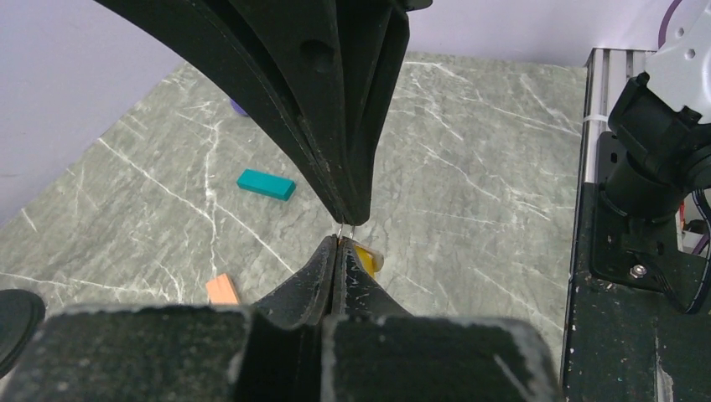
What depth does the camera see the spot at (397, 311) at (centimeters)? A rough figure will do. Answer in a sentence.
The camera sees the spot at (397, 311) at a depth of 8 centimeters.
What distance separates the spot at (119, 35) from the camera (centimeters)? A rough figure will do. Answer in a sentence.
The z-distance from the camera to the spot at (119, 35) is 59 centimeters.
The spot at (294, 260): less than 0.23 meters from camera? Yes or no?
No
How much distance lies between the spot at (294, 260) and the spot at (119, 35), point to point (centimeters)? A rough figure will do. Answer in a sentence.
Taking depth into account, the spot at (294, 260) and the spot at (119, 35) are 51 centimeters apart.
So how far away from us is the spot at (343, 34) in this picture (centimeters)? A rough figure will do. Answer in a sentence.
Measured from the camera, the spot at (343, 34) is 11 centimeters away.
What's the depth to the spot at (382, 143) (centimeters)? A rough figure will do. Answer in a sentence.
The spot at (382, 143) has a depth from the camera of 49 centimeters.
